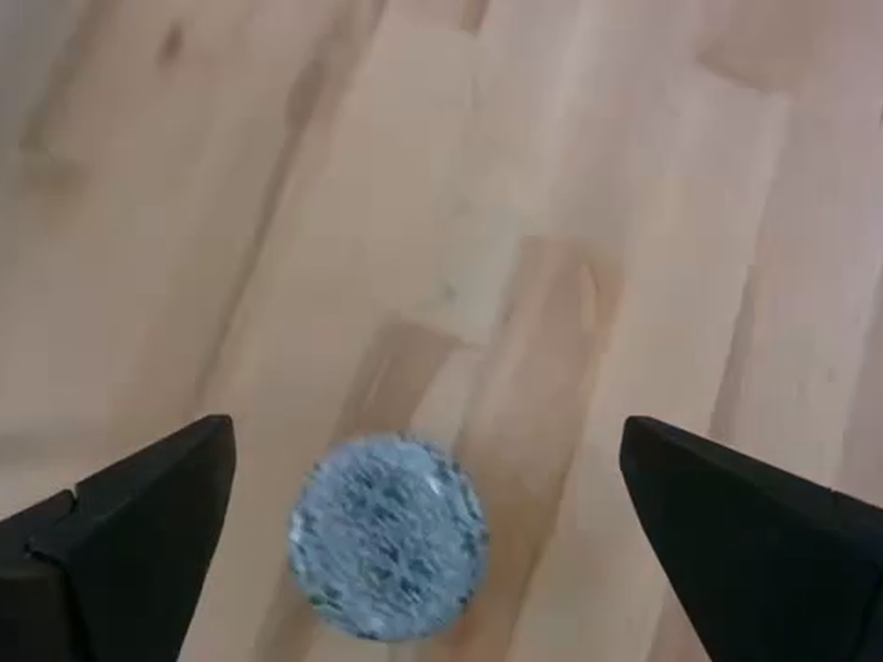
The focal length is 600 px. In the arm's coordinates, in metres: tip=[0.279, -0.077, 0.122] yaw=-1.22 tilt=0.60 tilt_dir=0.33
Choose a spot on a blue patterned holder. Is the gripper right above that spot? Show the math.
Blue patterned holder: at (390, 539)
Spot straight below the gripper: (407, 462)
Error right in the picture ≈ -0.005 m
Error up in the picture ≈ -0.024 m
Picture right, in the arm's axes = (cos(yaw), sin(yaw)) = (cos(-1.22), sin(-1.22)) = (0.344, -0.939)
Picture up, in the arm's axes = (-sin(yaw), cos(yaw)) = (0.939, 0.344)
Move = error right × picture right + error up × picture up = -0.005 × (0.344, -0.939) + (-0.024) × (0.939, 0.344) = (-0.024, -0.004) m
Target = tip + move = (0.279, -0.077) + (-0.024, -0.004) = (0.255, -0.081) m
Length of the move = √((-0.024)² + (-0.004)²) = 0.024 m
Lined up (within 0.02 m)? 0.024 ≥ 0.02, so no
